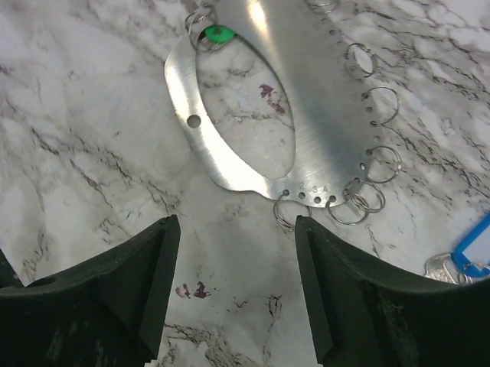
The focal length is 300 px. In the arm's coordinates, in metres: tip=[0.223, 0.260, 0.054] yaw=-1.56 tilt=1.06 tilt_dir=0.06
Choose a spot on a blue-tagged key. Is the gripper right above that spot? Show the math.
Blue-tagged key: at (470, 256)
Going straight down, the gripper lands at: (244, 228)
Gap right in the image ~ 0.130 m
Gap up in the image ~ -0.018 m
Image right, in the arm's axes = (cos(yaw), sin(yaw)) = (cos(-1.56), sin(-1.56)) = (0.011, -1.000)
Image up, in the arm's axes = (-sin(yaw), cos(yaw)) = (1.000, 0.011)
Move = gap right * image right + gap up * image up = 0.130 * (0.011, -1.000) + (-0.018) * (1.000, 0.011) = (-0.017, -0.130) m
Target = tip + move = (0.223, 0.260) + (-0.017, -0.130) = (0.206, 0.130) m
Length of the move = sqrt((-0.017)**2 + (-0.130)**2) = 0.131 m
Lined up (within 0.02 m)? 0.131 >= 0.02, so no
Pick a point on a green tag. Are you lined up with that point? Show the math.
Green tag: at (220, 34)
Going straight down, the gripper lands at: (244, 228)
Gap right in the image ~ -0.014 m
Gap up in the image ~ 0.134 m
Image right, in the arm's axes = (cos(yaw), sin(yaw)) = (cos(-1.56), sin(-1.56)) = (0.011, -1.000)
Image up, in the arm's axes = (-sin(yaw), cos(yaw)) = (1.000, 0.011)
Move = gap right * image right + gap up * image up = -0.014 * (0.011, -1.000) + 0.134 * (1.000, 0.011) = (0.134, 0.015) m
Target = tip + move = (0.223, 0.260) + (0.134, 0.015) = (0.357, 0.275) m
Length of the move = sqrt(0.134**2 + 0.015**2) = 0.135 m
Lined up (within 0.02 m)? 0.135 >= 0.02, so no
